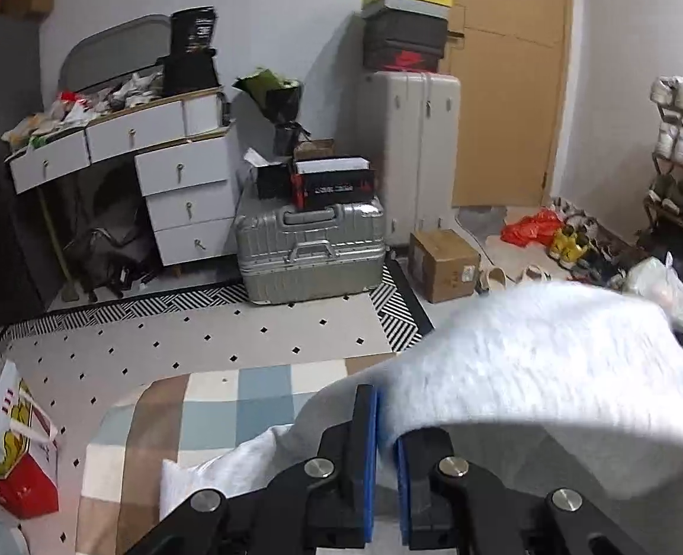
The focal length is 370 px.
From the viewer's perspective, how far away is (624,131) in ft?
4.029

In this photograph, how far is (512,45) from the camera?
142.4 centimetres

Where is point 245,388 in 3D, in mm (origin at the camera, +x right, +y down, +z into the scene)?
(-87, 97, 306)

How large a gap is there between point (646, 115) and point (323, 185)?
1451 mm

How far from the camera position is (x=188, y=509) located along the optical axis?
0.058 m

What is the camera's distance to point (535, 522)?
0.053 metres

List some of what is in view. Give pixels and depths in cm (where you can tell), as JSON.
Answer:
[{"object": "silver suitcase", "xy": [313, 252], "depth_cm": 108.4}, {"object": "light grey sweatshirt", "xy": [550, 352]}, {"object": "paper bag", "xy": [10, 447]}, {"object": "cardboard box", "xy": [443, 266], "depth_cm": 106.6}, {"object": "checked tablecloth", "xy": [218, 406], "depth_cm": 28.9}]

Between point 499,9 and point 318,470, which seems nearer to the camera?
point 318,470

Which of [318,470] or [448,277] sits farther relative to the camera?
[448,277]

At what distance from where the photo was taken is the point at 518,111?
63.98 inches

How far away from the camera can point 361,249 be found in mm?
1111

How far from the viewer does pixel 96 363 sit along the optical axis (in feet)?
2.937

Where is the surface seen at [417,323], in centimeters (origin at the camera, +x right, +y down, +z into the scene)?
(22.3, 13.4, 105.1)

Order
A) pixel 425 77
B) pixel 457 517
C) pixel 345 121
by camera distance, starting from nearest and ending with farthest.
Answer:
pixel 457 517
pixel 425 77
pixel 345 121

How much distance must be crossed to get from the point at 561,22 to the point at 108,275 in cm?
251.0

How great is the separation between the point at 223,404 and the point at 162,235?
43.20 inches

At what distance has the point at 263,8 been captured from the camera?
1.176 m

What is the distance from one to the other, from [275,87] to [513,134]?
49.36 inches
